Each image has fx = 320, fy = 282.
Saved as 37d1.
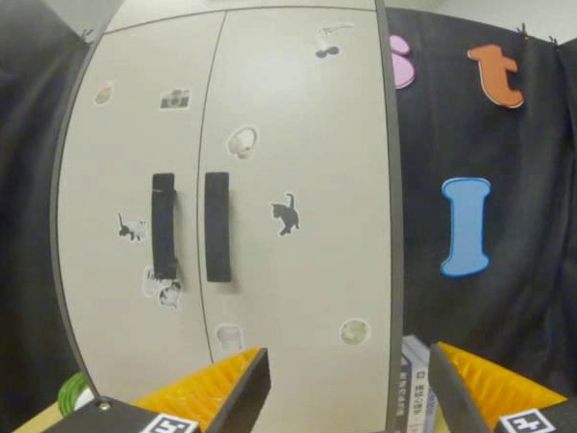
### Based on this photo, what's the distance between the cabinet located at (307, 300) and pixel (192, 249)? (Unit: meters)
Roughly 0.173 m in a straight line.

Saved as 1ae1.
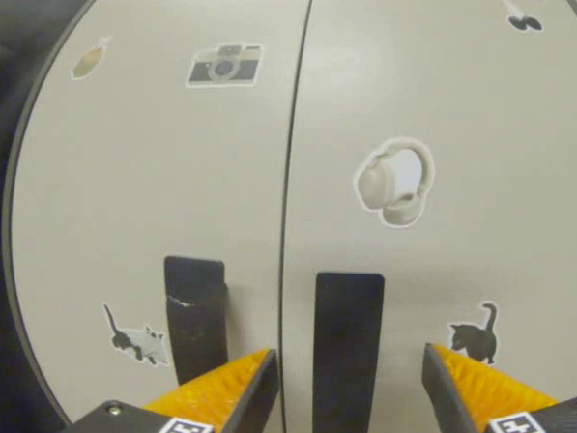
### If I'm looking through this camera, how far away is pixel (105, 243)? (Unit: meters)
It's 0.193 m away.

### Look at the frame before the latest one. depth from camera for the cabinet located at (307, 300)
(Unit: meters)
0.401 m, roughly.

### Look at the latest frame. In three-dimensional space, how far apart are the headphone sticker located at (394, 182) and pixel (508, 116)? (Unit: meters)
Approximately 0.100 m.

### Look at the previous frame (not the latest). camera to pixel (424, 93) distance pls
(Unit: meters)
Depth: 0.884 m.

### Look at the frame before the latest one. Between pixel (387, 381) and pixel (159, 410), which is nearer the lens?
The nearer one is pixel (159, 410).

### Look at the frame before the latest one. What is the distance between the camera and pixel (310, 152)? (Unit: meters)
It's roughly 0.400 m from the lens.

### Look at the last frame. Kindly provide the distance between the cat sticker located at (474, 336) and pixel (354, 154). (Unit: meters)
0.149 m or so.

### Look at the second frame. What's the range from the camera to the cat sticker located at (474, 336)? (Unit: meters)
Roughly 0.154 m.

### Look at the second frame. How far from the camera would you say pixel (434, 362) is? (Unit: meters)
That's 0.114 m.

